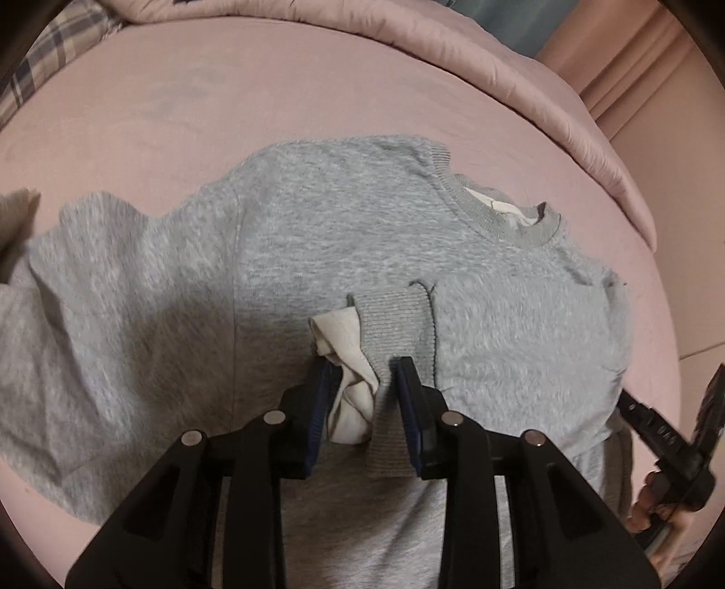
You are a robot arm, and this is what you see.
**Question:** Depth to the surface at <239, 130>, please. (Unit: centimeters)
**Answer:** 14.9 cm

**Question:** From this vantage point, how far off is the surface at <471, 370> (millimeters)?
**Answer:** 129 mm

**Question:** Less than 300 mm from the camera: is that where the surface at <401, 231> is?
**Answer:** yes

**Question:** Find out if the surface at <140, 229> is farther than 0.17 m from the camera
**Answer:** no

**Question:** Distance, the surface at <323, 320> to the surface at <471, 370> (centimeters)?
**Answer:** 7.7 cm

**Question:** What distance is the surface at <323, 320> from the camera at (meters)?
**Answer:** 0.118 m

